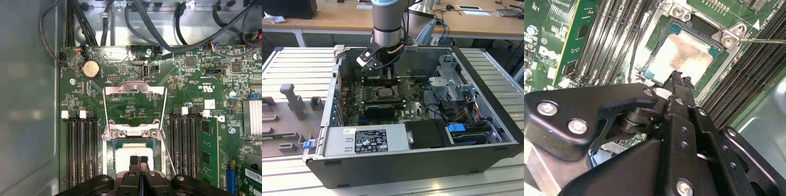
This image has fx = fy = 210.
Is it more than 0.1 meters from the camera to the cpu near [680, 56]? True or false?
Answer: true
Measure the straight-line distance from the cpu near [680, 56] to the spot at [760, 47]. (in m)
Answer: It comes to 0.067 meters.
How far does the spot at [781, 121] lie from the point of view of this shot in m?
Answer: Approximately 0.171 meters.
